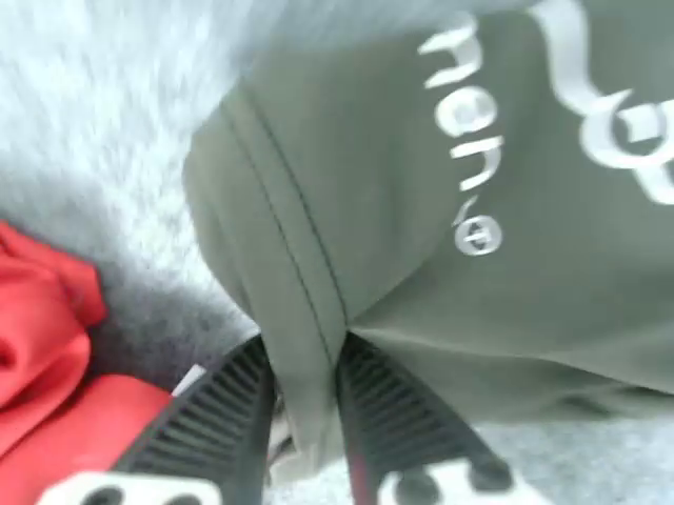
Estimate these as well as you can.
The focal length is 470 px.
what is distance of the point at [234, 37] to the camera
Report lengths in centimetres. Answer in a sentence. The z-distance from the camera to the point at [234, 37] is 13.7cm.
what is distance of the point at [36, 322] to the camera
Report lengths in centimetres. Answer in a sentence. The z-distance from the camera to the point at [36, 322] is 13.3cm.
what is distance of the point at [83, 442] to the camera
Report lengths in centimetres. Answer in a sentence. The z-distance from the camera to the point at [83, 442] is 13.4cm.
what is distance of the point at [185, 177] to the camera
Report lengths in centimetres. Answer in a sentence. The z-distance from the camera to the point at [185, 177] is 15.3cm.
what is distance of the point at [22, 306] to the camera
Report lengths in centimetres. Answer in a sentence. The z-distance from the camera to the point at [22, 306] is 13.4cm.
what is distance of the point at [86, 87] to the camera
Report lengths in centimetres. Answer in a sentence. The z-distance from the camera to the point at [86, 87] is 14.2cm.
